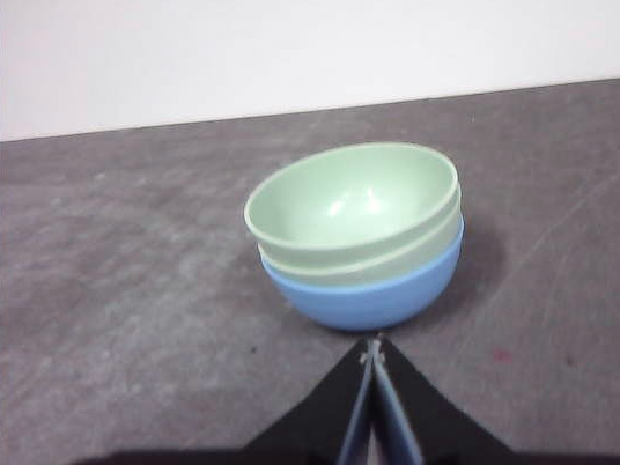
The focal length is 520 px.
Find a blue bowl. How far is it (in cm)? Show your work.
Location: (371, 292)
Edges: (289, 300), (455, 267)
Size in the image = √((455 - 289)² + (300 - 267)²) = 169 px
Actual size ≈ 10.4 cm
Depth = focal length × actual size / size in the image = 520 × 10.4 / 169 = 32.0 cm
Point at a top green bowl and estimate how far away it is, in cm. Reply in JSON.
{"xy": [352, 200], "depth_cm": 39.1}
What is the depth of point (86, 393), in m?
0.333
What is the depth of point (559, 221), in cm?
42.0
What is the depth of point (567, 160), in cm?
50.9
